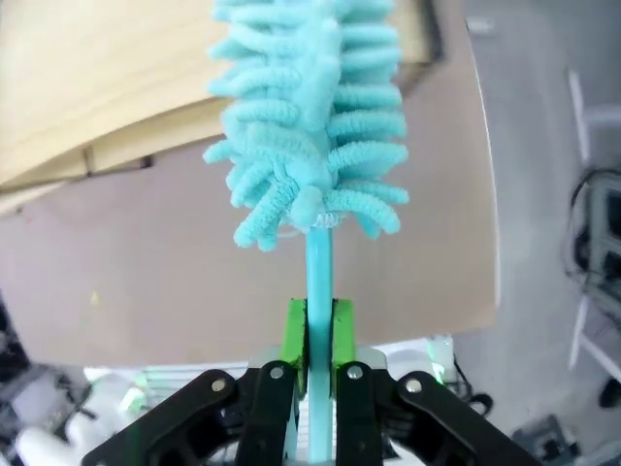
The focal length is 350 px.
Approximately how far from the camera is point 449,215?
542 mm

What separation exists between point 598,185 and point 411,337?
133.6cm

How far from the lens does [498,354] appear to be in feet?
5.13

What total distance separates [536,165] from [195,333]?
1.48 m

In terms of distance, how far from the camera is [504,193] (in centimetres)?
135.8

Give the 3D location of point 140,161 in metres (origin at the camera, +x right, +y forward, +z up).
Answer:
(-0.303, 0.566, 0.139)

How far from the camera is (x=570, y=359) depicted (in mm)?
1536

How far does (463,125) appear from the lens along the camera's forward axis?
19.78 inches

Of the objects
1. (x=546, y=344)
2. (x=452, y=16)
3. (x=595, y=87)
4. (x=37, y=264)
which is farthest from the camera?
(x=546, y=344)

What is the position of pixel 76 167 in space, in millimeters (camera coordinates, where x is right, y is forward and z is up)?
(-333, 414, 103)

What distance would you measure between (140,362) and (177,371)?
7.00 inches

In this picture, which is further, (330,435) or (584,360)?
(584,360)

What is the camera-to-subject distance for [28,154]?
0.23 metres

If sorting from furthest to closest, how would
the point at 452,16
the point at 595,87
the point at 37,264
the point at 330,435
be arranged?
1. the point at 595,87
2. the point at 37,264
3. the point at 452,16
4. the point at 330,435

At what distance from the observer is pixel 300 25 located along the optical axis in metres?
0.10

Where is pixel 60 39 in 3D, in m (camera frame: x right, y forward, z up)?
(-0.202, 0.198, 0.162)

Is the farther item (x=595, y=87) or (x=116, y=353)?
(x=595, y=87)

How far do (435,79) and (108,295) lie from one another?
73.9 centimetres

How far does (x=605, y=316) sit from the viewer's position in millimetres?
1430

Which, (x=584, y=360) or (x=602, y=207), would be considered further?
(x=584, y=360)

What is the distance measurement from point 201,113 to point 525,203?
1.46 meters

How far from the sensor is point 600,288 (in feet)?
4.10

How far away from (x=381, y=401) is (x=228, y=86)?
0.11m
